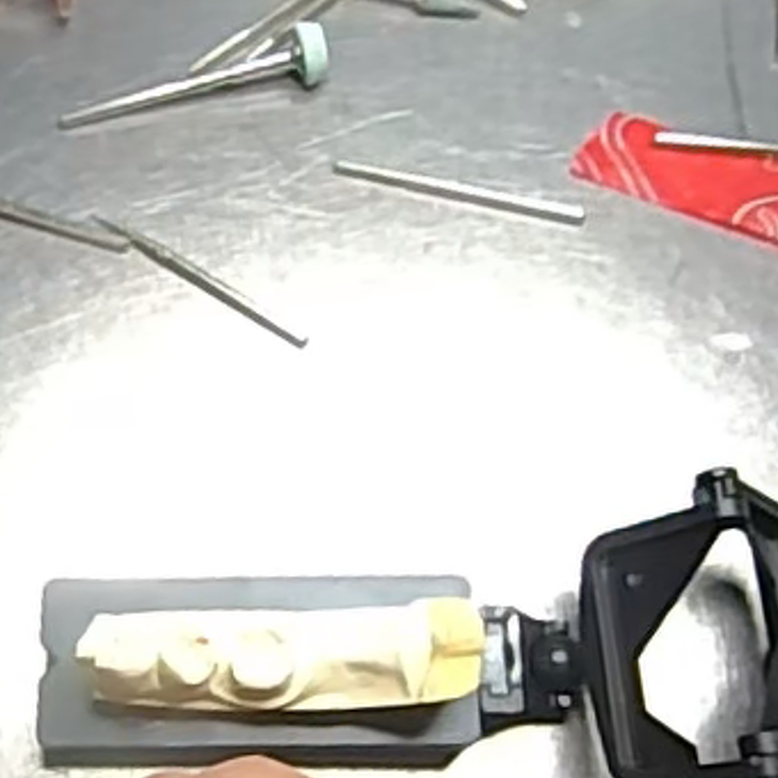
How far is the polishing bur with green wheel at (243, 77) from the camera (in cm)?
22.7
